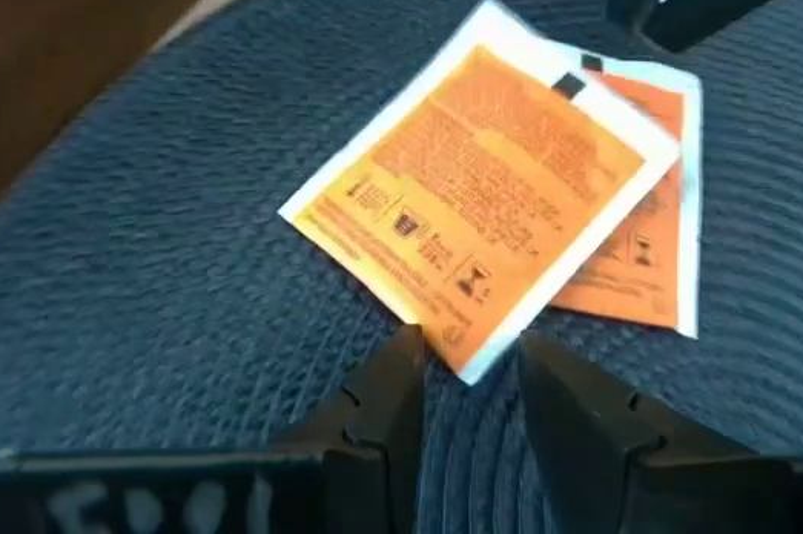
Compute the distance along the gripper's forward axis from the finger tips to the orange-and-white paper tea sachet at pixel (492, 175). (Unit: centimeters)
2.4 centimeters more.
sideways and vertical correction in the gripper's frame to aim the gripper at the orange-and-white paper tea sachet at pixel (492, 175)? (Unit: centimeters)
Move 0.4 centimeters right and 3.4 centimeters up.
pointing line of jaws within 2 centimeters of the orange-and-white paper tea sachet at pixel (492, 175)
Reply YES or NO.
NO
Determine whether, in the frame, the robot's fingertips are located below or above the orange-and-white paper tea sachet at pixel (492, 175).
In the frame, the robot's fingertips are below the orange-and-white paper tea sachet at pixel (492, 175).
